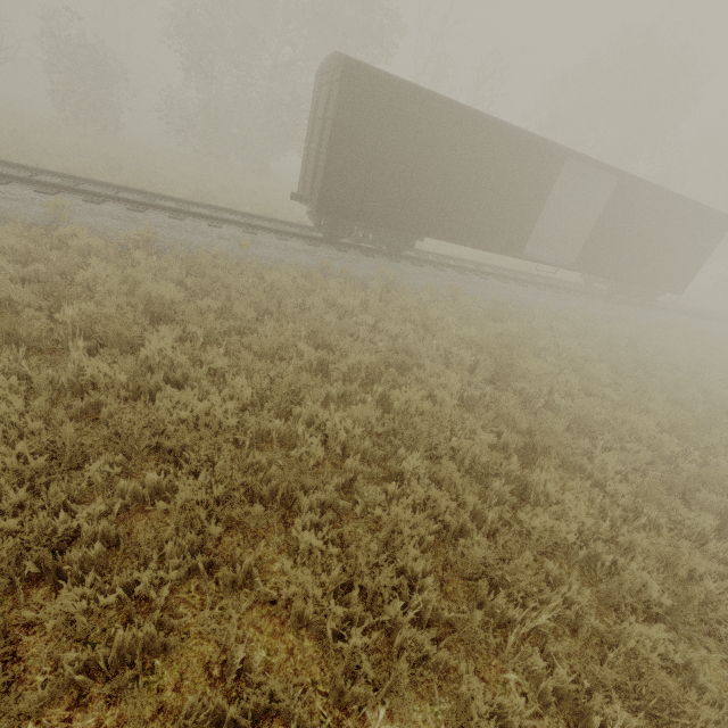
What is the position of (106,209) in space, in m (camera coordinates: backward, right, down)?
(-9.45, -6.69, -4.00)

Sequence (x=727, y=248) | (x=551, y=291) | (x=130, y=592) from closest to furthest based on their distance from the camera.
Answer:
(x=130, y=592)
(x=551, y=291)
(x=727, y=248)

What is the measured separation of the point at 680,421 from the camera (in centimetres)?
769

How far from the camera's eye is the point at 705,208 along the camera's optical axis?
1524 cm

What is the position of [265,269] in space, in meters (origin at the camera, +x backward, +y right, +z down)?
(-9.15, -2.47, -2.39)

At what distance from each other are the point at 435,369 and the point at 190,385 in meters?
4.41

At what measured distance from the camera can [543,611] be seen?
3.32m

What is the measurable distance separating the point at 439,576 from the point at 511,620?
0.74m

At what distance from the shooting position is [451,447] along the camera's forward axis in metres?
5.56

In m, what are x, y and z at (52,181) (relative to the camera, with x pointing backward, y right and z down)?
(-10.35, -8.85, -5.19)

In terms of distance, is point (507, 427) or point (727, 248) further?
point (727, 248)

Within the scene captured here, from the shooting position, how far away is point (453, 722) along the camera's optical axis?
277 cm

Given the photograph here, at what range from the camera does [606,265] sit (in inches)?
602

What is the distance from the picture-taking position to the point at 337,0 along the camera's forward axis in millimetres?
21594

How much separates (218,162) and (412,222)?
71.8 feet

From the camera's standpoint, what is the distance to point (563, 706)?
311cm

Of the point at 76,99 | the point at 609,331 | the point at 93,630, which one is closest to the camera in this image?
the point at 93,630

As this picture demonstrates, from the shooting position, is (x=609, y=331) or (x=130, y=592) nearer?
(x=130, y=592)

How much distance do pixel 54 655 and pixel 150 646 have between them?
0.62m

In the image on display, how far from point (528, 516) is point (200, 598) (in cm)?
345

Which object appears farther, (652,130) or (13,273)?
(652,130)
